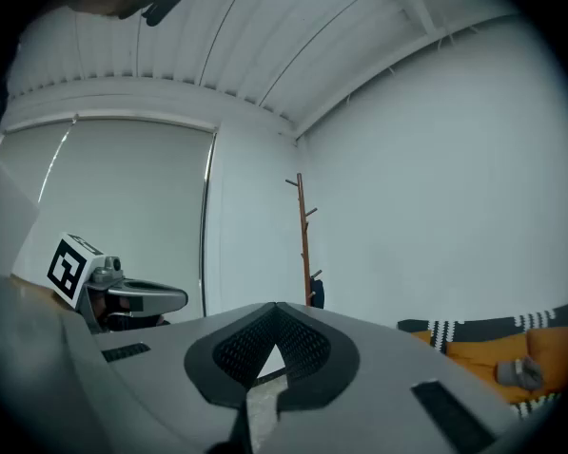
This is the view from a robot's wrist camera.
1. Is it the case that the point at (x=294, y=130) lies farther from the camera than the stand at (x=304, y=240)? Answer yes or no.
Yes
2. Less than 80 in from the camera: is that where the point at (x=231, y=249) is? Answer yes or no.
Yes
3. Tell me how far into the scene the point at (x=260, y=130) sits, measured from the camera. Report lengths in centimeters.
Approx. 141.8 cm
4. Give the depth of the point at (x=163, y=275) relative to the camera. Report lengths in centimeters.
Approx. 83.2 cm
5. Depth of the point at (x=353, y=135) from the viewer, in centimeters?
Approx. 114.2 cm
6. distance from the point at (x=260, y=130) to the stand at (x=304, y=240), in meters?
Approx. 1.355 m
